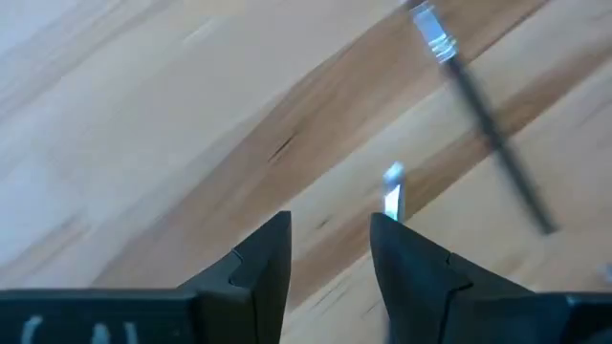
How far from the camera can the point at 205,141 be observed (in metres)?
0.142

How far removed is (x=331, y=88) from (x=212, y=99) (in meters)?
0.055

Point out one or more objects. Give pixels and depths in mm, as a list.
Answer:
- dark handle (488,124): 150 mm

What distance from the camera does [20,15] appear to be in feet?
0.439

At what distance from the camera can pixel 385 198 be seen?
0.149m

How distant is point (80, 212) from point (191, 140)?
60 millimetres

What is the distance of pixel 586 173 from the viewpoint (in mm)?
155

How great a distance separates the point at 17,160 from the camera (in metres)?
0.137

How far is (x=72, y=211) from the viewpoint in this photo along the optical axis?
0.458ft

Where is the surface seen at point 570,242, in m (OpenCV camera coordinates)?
(0.134, 0.034, 0.156)

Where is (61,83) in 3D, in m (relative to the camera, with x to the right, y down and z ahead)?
(-0.110, -0.041, 0.136)

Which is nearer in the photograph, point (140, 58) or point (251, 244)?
point (251, 244)

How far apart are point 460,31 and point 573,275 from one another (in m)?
0.137

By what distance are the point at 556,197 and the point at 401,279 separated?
0.414 ft

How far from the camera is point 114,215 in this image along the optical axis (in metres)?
0.141

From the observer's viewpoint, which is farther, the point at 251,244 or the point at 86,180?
the point at 86,180

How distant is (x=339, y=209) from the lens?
148 mm
